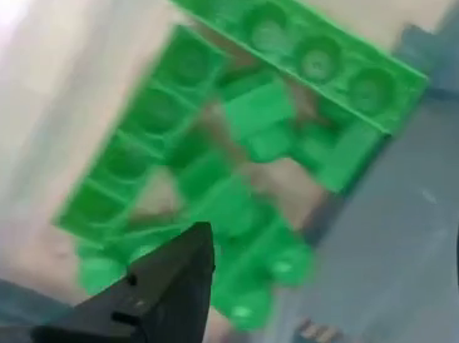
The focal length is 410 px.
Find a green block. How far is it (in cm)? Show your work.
Location: (235, 1)
Edge pixels: (279, 68), (313, 12)
Size in pixels = sqrt((313 - 279)**2 + (68 - 12)**2) = 66 px
True size ~ 3.0 cm
Distance from the camera = focal length * true size / size in pixels = 410 * 3.0 / 66 = 18.6 cm
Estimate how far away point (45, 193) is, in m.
0.257
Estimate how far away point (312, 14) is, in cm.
18.9
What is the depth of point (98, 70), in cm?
23.7
